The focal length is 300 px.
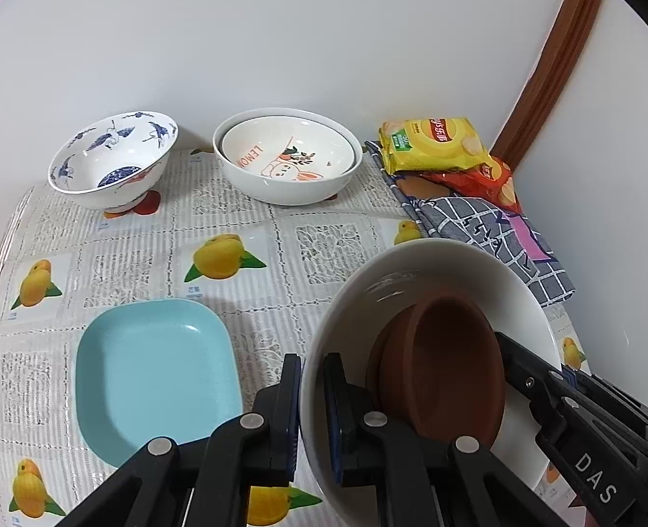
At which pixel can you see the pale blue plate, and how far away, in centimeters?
(156, 377), 21.4 centimeters

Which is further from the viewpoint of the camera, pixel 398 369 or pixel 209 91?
pixel 209 91

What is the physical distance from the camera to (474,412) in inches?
4.15

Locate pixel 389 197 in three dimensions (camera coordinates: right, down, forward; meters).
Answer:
(0.100, -0.100, 0.440)

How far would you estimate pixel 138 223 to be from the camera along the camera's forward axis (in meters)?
0.316

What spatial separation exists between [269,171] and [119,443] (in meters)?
0.367

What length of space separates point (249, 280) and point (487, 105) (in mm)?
600

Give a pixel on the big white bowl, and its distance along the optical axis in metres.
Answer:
[432,280], 0.127 metres

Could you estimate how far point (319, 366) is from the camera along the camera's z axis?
0.309ft

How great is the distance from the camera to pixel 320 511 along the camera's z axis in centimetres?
18.6

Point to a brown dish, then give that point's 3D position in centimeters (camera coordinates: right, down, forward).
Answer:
(442,367), at (5.4, 4.6, 12.1)

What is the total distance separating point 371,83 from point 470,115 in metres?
0.250

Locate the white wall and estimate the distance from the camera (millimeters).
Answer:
[316, 37], 344 millimeters

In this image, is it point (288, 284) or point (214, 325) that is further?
point (288, 284)

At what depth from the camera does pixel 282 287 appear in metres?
0.309

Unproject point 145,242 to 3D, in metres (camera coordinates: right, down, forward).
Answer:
(-0.205, -0.028, 0.302)

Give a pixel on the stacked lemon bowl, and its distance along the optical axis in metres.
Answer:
(289, 163), 0.417 metres

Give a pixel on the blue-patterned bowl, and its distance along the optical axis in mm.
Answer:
[114, 163], 338 mm

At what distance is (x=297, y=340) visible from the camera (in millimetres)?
277

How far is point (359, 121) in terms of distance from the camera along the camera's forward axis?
48.5 cm

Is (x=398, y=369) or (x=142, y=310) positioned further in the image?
(x=142, y=310)

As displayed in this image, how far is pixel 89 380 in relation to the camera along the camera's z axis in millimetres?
178

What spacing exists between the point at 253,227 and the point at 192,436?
237 millimetres
